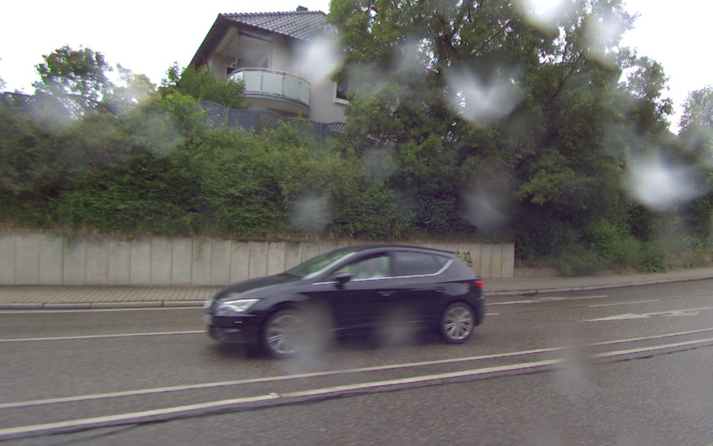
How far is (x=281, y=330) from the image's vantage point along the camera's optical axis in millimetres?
6766

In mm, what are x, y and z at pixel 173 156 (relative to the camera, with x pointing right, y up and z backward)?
(-4804, 1682, -14262)

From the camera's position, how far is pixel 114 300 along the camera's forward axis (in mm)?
12212

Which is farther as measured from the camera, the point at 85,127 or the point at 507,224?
the point at 507,224

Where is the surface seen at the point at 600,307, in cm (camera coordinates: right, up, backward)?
(576, -190, -1160)

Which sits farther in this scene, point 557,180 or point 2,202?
point 557,180

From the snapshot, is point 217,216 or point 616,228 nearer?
point 217,216

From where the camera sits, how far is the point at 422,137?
17.8 metres

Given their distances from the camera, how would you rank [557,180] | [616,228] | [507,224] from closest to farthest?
[557,180], [507,224], [616,228]

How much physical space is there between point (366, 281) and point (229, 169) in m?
9.05

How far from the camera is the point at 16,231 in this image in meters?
13.5

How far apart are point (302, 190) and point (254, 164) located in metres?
1.52

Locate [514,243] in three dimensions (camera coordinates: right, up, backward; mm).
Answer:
(6073, -772, -19268)

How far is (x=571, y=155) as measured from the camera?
56.7ft

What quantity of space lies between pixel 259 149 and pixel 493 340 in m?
10.2

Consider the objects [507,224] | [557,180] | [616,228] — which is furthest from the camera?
[616,228]

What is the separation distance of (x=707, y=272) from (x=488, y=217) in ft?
36.9

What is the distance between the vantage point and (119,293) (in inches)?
516

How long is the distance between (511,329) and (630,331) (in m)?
2.06

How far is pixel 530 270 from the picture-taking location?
1895cm

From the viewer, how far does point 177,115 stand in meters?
15.1

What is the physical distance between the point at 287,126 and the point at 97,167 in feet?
18.0

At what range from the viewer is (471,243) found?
57.8 ft
